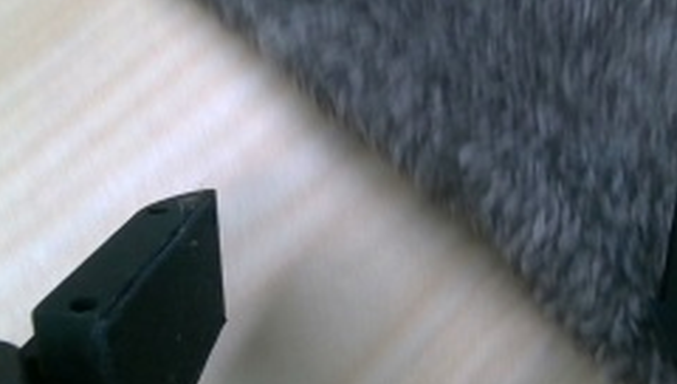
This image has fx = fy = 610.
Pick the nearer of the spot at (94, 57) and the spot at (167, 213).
The spot at (167, 213), it seems.
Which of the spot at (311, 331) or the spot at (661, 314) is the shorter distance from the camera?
Looks like the spot at (661, 314).
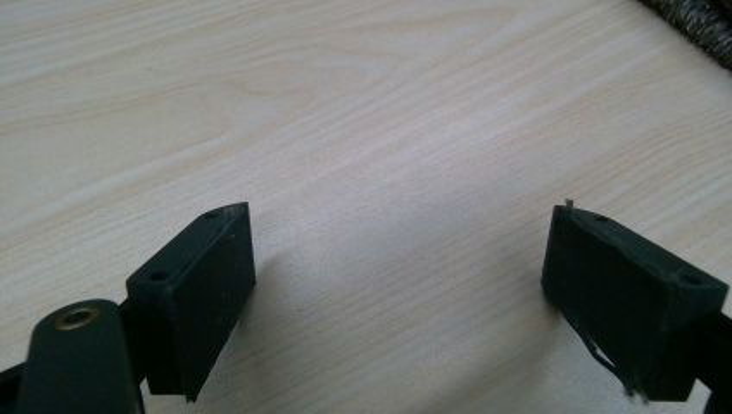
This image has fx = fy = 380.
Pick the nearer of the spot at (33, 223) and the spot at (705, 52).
The spot at (33, 223), it seems.
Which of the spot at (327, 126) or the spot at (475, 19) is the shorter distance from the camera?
Looks like the spot at (327, 126).
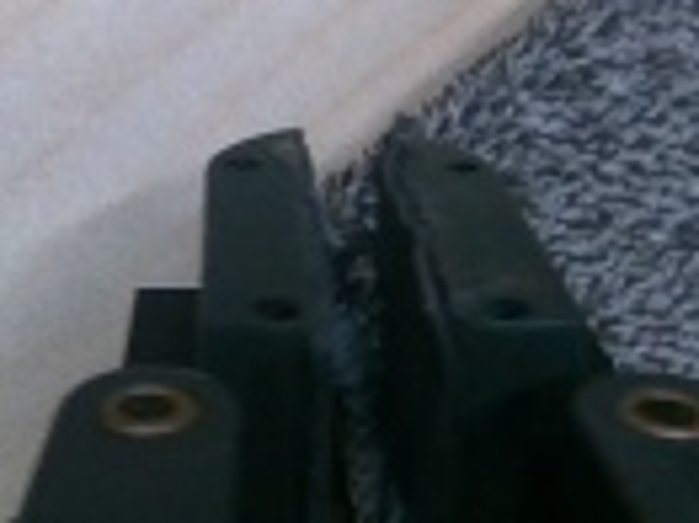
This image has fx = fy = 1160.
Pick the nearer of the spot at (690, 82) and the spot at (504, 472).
The spot at (504, 472), it seems.
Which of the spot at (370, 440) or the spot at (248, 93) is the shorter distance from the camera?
Looks like the spot at (370, 440).
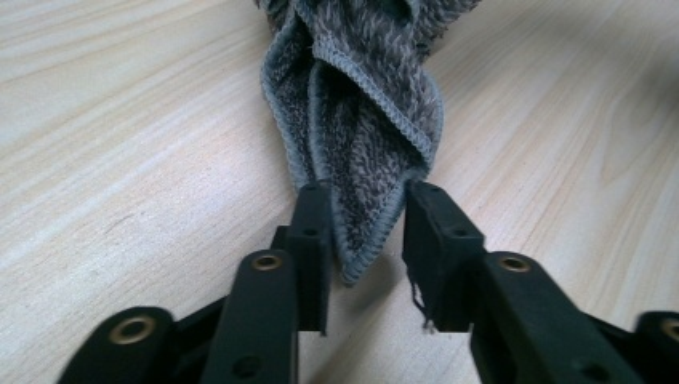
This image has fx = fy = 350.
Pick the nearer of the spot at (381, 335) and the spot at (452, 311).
The spot at (452, 311), it seems.
